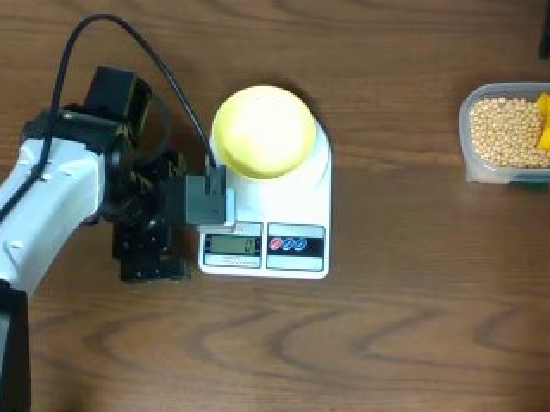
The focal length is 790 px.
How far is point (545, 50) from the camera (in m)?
0.766
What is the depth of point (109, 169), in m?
0.647
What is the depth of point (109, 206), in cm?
72.9
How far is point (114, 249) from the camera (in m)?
0.801
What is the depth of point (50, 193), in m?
0.562
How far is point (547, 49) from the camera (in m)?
0.766
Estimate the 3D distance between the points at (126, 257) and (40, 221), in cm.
26.0
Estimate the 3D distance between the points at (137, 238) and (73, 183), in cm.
21.5
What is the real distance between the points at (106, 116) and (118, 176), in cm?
7.8
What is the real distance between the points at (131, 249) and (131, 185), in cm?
8.2
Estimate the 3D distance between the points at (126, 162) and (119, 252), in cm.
14.8
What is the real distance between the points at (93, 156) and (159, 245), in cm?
18.8
